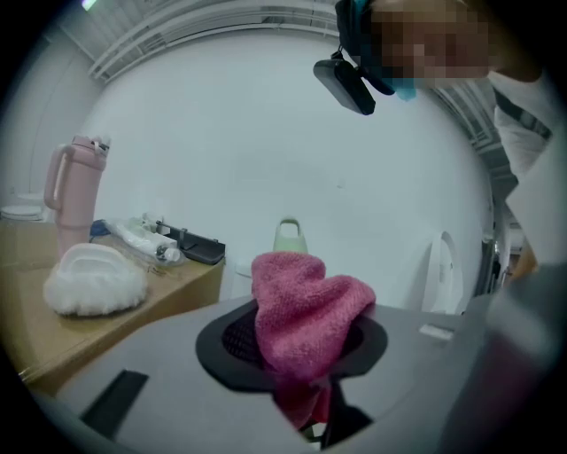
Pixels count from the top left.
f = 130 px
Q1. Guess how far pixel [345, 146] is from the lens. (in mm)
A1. 520

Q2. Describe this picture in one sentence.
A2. A wide-angle view shows a crumpled pink cloth in front of the camera above a grey surface, with a pink tumbler, a fluffy white item and other objects on a wooden table to the left, and a person partly visible at the upper right.

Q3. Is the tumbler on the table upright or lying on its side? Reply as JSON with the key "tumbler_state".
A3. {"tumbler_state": "upright"}

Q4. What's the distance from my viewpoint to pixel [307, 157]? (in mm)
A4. 513

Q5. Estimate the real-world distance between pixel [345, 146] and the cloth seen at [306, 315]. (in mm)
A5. 662

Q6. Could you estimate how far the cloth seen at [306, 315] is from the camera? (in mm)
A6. 73

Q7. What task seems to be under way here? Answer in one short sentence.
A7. A gripper seems to be handling a pink cloth.

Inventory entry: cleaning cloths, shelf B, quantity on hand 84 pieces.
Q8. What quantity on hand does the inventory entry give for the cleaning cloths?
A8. 84 pieces

